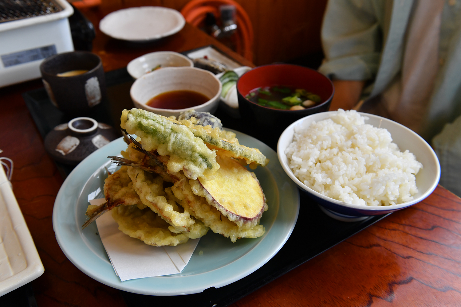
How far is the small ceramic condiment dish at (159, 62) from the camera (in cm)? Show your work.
Endpoints: (127, 72), (189, 59)
Physical span ≈ 10.4 cm
Span in pixels = √((189 - 127)² + (72 - 59)²) = 63 px
Focal length ≈ 370 px
Distance = focal length × physical span / span in pixels = 370 × 10.4 / 63 = 61.1 cm
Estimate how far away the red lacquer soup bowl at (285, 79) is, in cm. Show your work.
Endpoints: (238, 97), (333, 97)
Physical span ≈ 12.4 cm
Span in pixels = 333 - 238 = 95 px
Distance = focal length × physical span / span in pixels = 370 × 12.4 / 95 = 48.3 cm
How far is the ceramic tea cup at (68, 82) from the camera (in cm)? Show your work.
Endpoints: (42, 80), (105, 80)
Physical span ≈ 8.3 cm
Span in pixels = 105 - 42 = 63 px
Distance = focal length × physical span / span in pixels = 370 × 8.3 / 63 = 48.7 cm
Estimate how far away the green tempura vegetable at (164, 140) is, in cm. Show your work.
Endpoints: (124, 109), (212, 179)
Physical span ≈ 9.4 cm
Span in pixels = √((212 - 124)² + (179 - 109)²) = 112 px
Distance = focal length × physical span / span in pixels = 370 × 9.4 / 112 = 31.1 cm
